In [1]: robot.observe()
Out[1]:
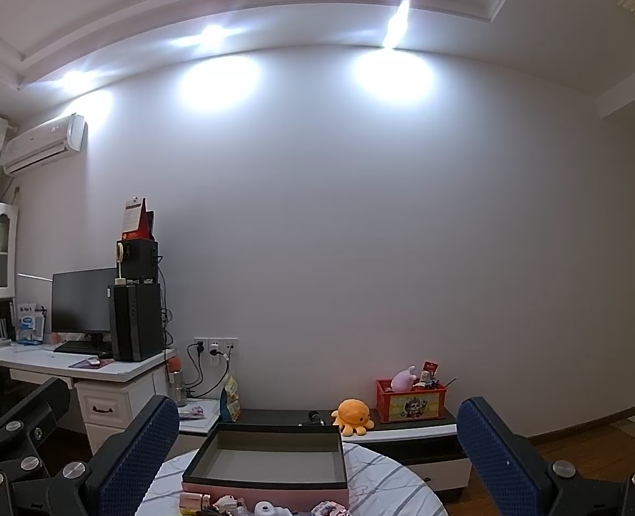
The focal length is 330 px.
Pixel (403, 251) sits 1.70 meters from the camera.
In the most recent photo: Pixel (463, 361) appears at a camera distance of 1.65 meters.
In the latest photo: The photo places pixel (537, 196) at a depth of 1.73 meters.
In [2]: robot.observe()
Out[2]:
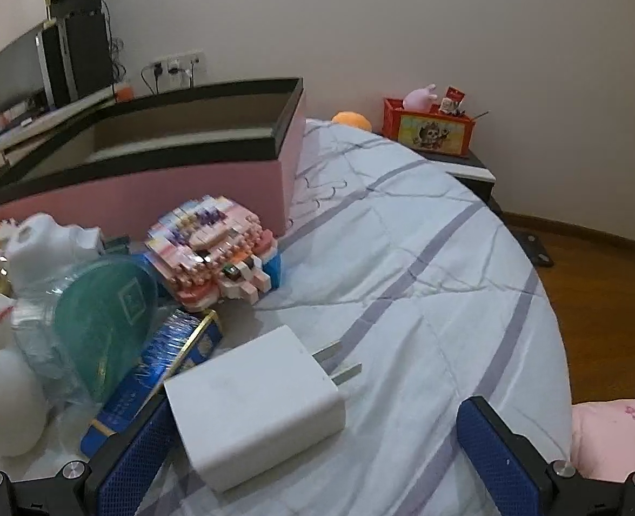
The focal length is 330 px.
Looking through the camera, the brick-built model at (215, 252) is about 0.13 meters away.
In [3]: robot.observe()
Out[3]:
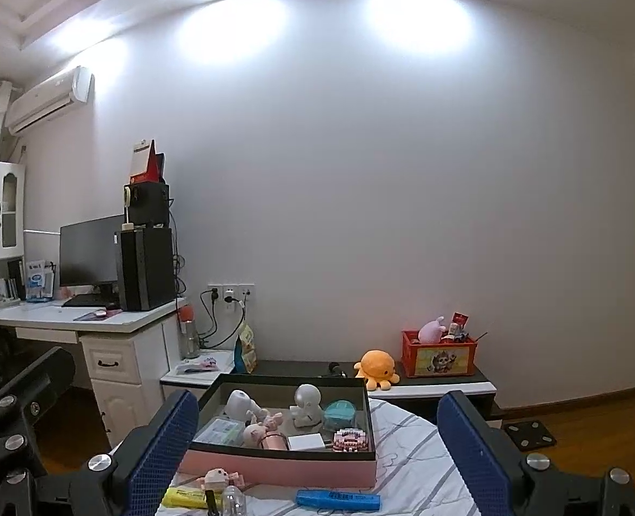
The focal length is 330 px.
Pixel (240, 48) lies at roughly 1.55 meters from the camera.
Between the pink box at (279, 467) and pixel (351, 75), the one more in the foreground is the pink box at (279, 467).
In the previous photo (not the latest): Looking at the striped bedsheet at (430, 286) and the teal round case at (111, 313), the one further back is the striped bedsheet.
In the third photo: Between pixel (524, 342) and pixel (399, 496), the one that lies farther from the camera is pixel (524, 342).
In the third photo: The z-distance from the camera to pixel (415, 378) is 1.34 meters.
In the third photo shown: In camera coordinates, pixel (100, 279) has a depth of 1.48 meters.
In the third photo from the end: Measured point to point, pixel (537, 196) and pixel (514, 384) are 1.16 meters apart.
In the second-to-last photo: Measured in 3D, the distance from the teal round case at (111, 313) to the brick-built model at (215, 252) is 0.05 meters.
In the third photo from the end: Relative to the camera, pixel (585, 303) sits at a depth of 1.68 meters.
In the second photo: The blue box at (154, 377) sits 0.10 meters from the camera.
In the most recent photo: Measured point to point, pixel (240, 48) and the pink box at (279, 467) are 1.90 meters apart.
